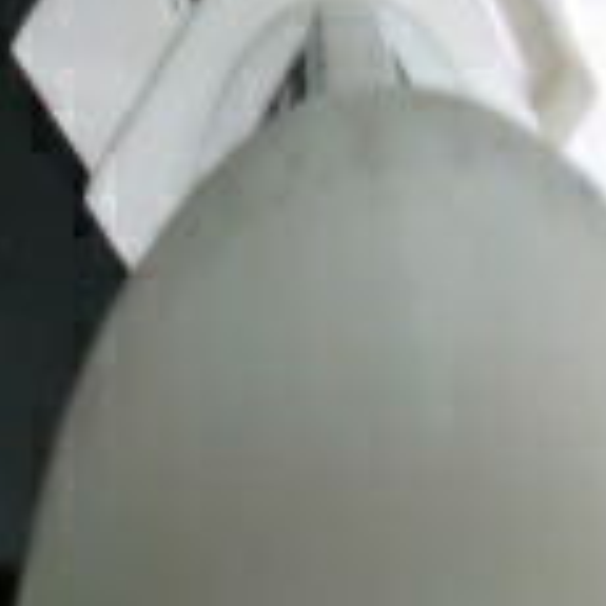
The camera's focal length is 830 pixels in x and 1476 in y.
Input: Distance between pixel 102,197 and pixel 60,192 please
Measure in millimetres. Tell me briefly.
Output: The Euclidean distance from pixel 102,197 to pixel 60,192 measures 31 millimetres.
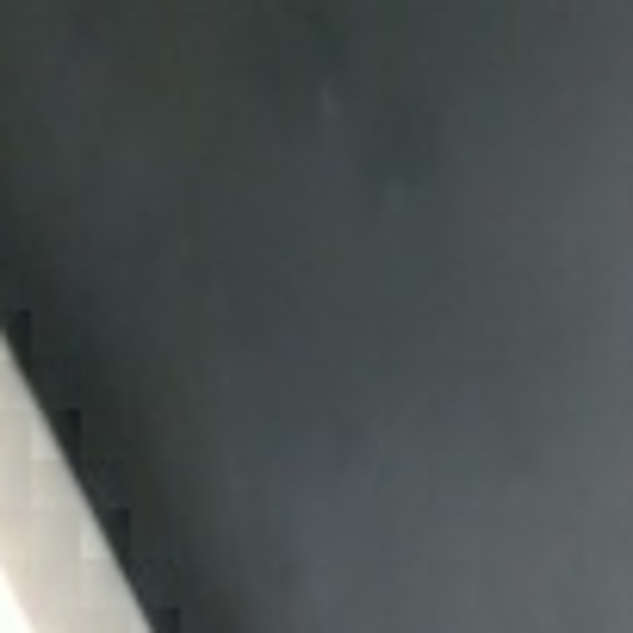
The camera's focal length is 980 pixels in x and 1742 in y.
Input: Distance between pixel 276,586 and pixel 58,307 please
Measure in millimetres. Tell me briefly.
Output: The Euclidean distance from pixel 276,586 to pixel 58,307 measures 53 millimetres.
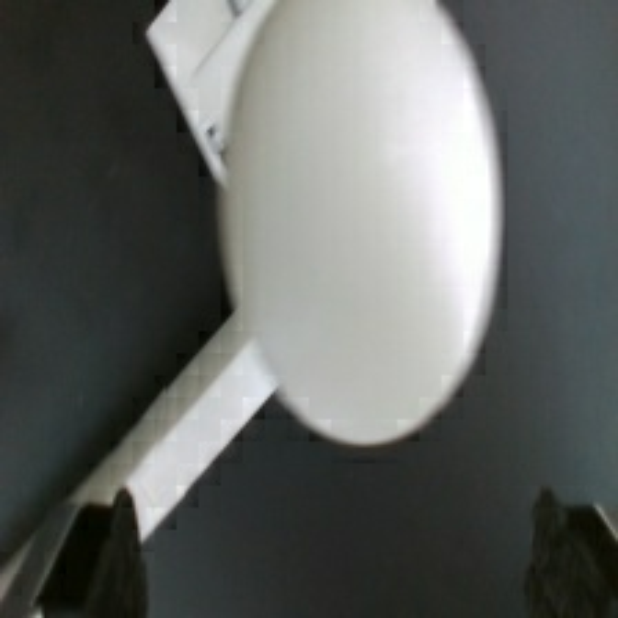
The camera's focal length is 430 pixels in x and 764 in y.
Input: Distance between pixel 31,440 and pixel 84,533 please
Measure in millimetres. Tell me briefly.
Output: The Euclidean distance from pixel 31,440 to pixel 84,533 measures 190 millimetres.
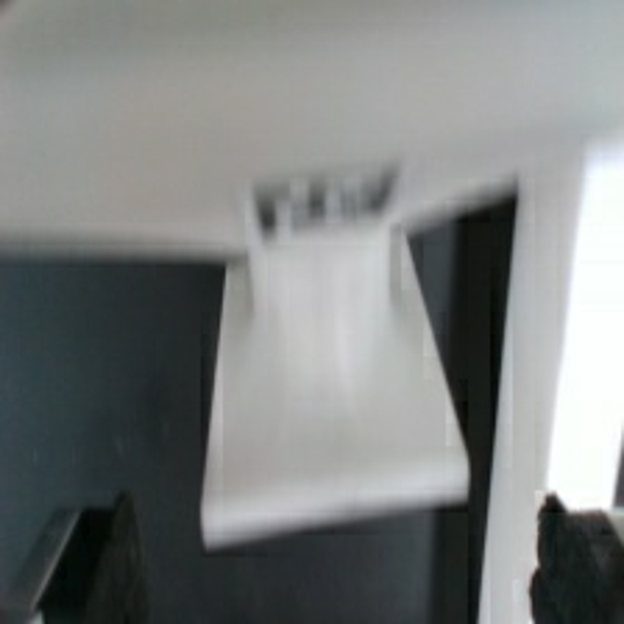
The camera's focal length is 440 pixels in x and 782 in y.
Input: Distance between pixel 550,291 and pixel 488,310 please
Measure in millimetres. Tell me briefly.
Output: The Euclidean distance from pixel 550,291 to pixel 488,310 measures 23 millimetres.
